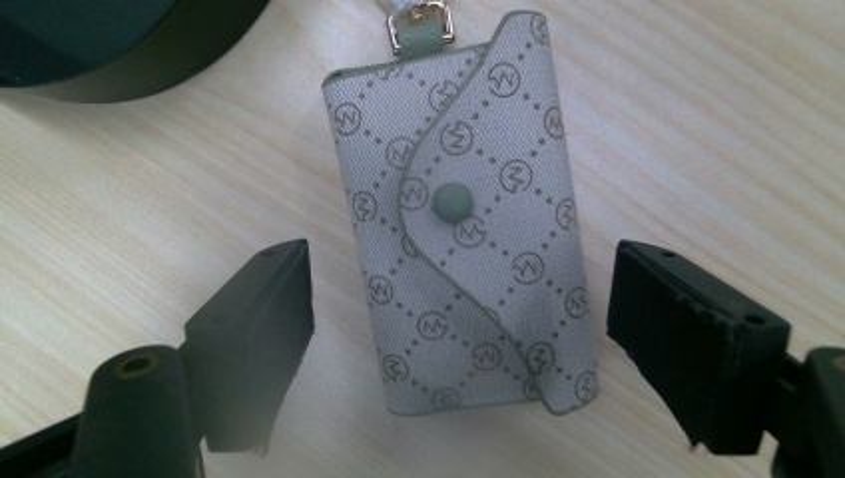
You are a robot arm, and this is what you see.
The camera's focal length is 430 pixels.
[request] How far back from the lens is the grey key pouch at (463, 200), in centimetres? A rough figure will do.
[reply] approximately 11 centimetres
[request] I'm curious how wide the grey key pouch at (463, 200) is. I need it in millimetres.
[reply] approximately 60 millimetres
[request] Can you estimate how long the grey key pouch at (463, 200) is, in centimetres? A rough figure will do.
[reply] approximately 10 centimetres
